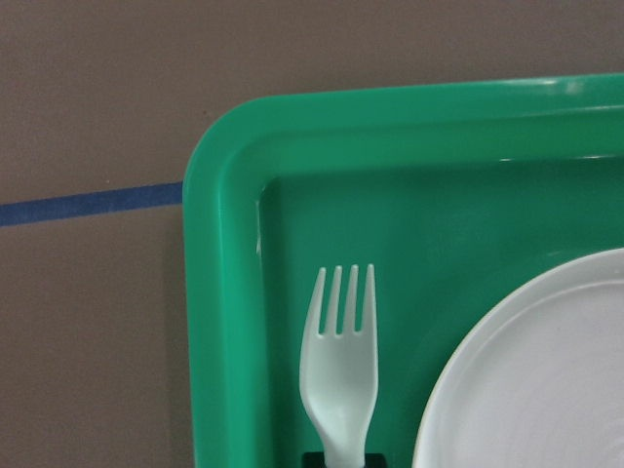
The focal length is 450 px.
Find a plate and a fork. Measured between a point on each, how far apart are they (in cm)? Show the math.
Plate: at (546, 381), depth: about 18.1 cm
Fork: at (341, 362), depth: about 16.3 cm
Gap across the image: about 8.4 cm
Depth gap = 18.1 - 16.3 = 1.8 cm
Distance = sqrt(gap across the image^2 + depth gap^2) = sqrt(8.4^2 + 1.8^2) = 8.6 cm
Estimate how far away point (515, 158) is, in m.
0.193
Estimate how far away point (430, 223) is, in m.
0.194
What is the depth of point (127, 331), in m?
0.198
